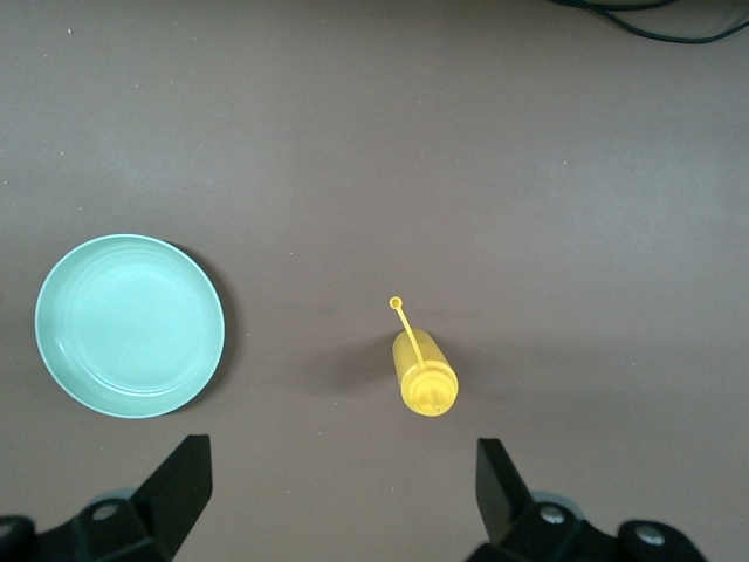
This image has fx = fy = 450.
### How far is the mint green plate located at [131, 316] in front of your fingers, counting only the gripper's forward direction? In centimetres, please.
33.5

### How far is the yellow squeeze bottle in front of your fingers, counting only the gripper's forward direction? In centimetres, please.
19.8

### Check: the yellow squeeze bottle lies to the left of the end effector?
Nope.

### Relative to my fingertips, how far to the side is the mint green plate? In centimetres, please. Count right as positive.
-25.7

